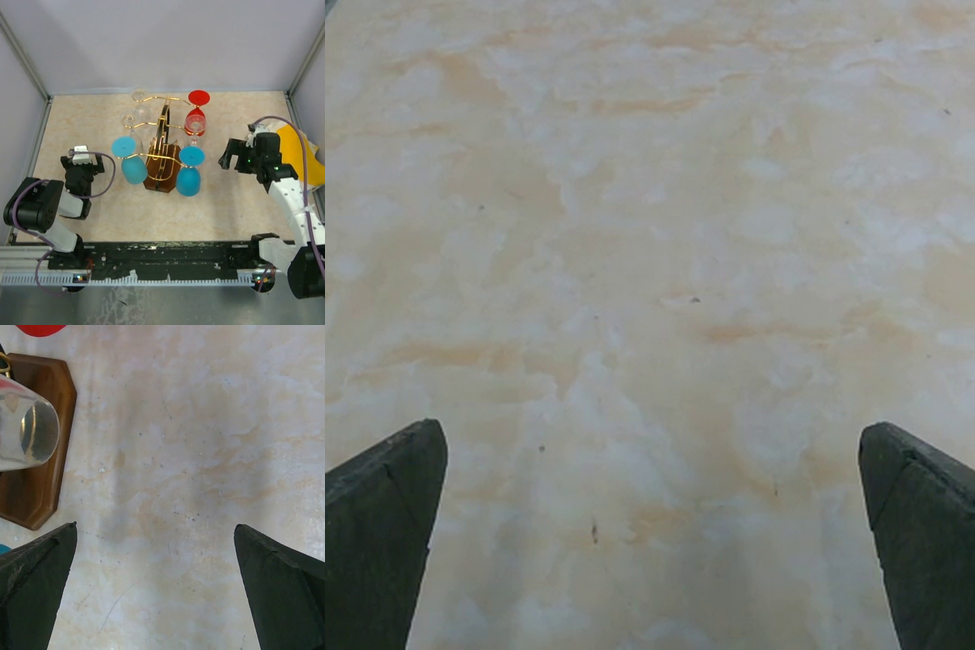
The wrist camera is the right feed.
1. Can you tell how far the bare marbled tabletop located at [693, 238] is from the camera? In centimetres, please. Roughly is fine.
28 centimetres.
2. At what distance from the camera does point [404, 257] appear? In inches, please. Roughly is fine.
11 inches.
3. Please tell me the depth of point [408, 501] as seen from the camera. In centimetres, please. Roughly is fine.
13 centimetres.
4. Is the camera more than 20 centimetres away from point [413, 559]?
No.
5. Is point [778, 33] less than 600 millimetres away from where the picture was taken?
Yes.
